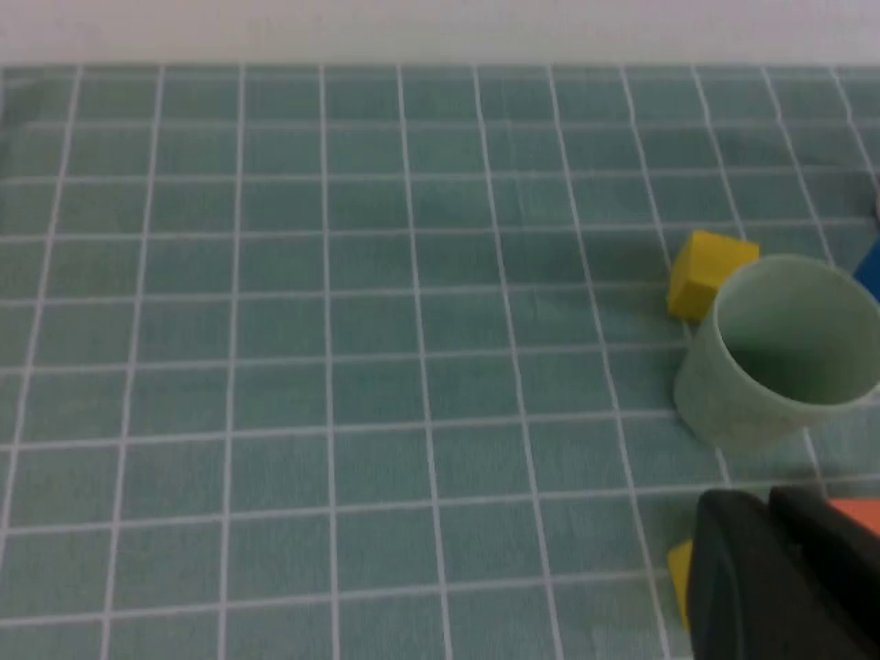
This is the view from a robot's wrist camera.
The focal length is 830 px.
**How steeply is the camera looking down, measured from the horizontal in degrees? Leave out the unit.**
59

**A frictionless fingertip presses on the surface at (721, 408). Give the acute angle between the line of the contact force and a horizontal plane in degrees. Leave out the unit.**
10

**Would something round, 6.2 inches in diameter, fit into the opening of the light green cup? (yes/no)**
no

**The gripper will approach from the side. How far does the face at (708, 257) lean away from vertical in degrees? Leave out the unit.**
88

